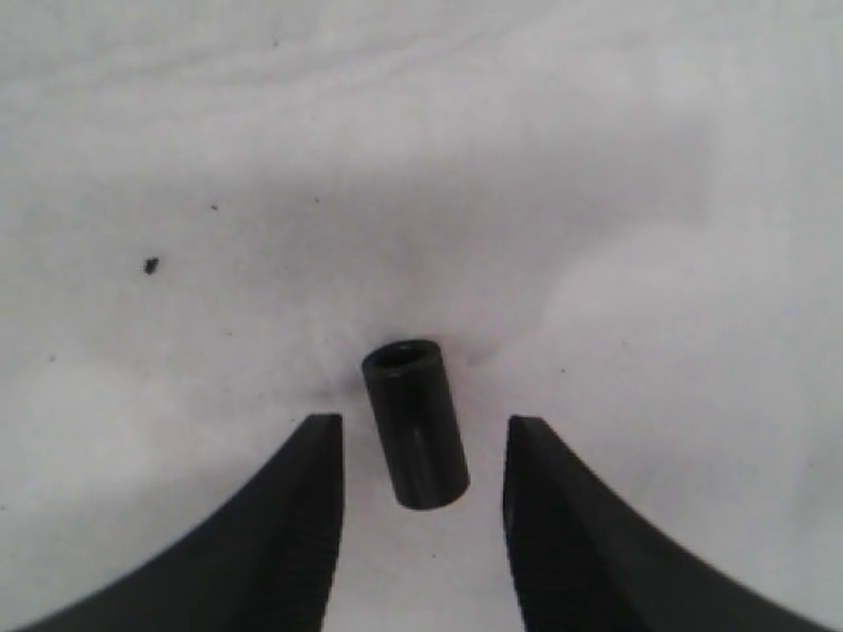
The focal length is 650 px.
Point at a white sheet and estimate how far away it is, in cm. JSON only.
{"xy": [632, 173], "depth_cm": 15.9}
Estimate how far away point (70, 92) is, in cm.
11.5
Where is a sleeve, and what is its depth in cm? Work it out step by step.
Pixel: (418, 424)
Opposite edges: (396, 341), (438, 507)
Size in the image = sqrt((438 - 396)^2 + (507 - 341)^2) = 171 px
Physical size: about 3.9 cm
Distance from the camera = focal length * physical size / size in the image = 650 * 3.9 / 171 = 14.8 cm
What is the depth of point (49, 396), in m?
0.126
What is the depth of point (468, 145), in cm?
14.3
